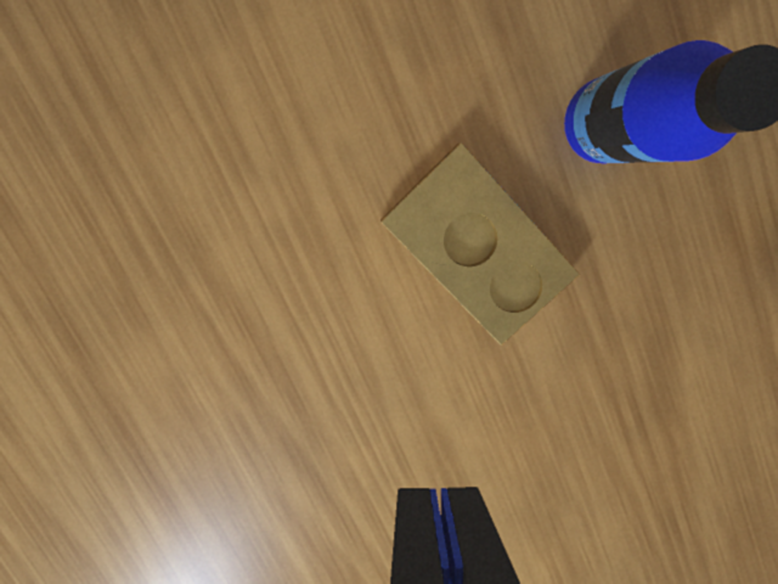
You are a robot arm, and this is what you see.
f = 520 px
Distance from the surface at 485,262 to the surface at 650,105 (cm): 12.5
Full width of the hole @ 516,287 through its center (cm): 3.3
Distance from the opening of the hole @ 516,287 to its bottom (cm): 0.4
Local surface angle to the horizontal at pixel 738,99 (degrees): 0
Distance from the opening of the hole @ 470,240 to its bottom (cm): 0.8
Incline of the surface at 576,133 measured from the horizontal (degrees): 90
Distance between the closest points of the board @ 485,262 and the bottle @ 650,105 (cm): 4.8
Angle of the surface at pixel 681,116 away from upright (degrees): 26
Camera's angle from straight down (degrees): 13
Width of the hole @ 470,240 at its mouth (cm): 3.3
